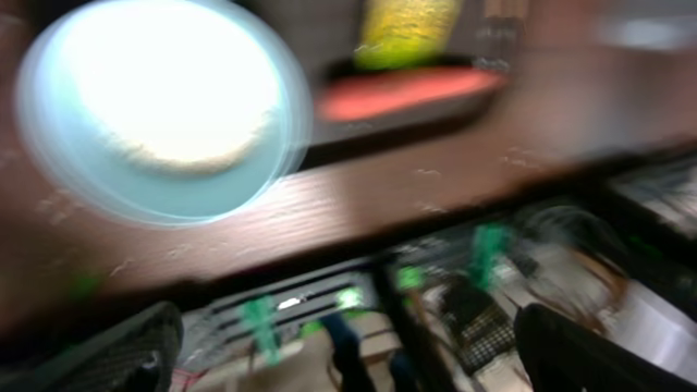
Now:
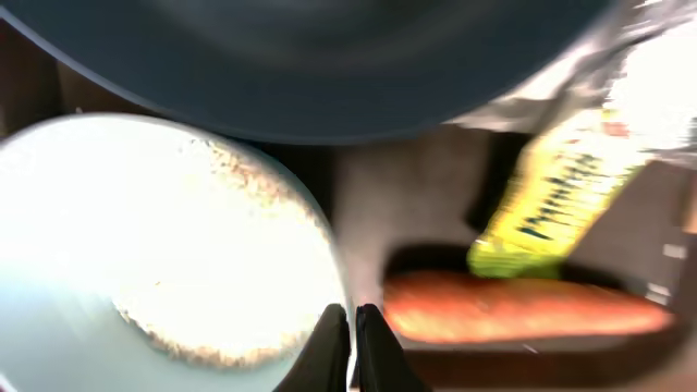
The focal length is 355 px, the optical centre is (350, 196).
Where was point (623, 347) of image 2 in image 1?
[471, 109]
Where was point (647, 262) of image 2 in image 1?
[475, 47]
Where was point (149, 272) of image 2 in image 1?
[153, 124]
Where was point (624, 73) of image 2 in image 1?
out of view
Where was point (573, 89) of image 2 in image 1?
out of view
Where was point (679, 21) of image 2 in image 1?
out of view
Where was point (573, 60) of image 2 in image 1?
out of view
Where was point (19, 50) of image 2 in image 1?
out of view
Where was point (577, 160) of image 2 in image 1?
out of view
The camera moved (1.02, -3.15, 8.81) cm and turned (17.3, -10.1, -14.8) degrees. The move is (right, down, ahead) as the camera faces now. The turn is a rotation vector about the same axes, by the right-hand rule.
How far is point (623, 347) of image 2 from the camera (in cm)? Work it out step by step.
Match in image 1: (471, 109)
Lens distortion: small
With the camera's turn undone = (471, 109) rotated by (-17.3, 10.1, 14.8) degrees = (549, 259)
Disparity in y = 259 - 347 = -88 px
Pixels from centre = 259 - 196 = 63 px
Depth = (focal length * move down - pixels from centre * move ahead) / disparity = (355 * (-3.15) - 63 * 8.81) / (-88) = (-1118.25 - 555.03) / (-88) = -1673.28 / (-88) = 19.0 cm
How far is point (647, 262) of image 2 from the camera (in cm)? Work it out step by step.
Match in image 1: (475, 47)
Lens distortion: small
With the camera's turn undone = (475, 47) rotated by (-17.3, 10.1, 14.8) degrees = (561, 198)
Disparity in x = 561 - 647 = -86 px
Pixels from centre = 561 - 350 = 211 px
Depth = (focal length * move right - pixels from centre * move ahead) / disparity = (355 * 1.02 - 211 * 8.81) / (-86) = (362.1 - 1858.91) / (-86) = -1496.81 / (-86) = 17.4 cm
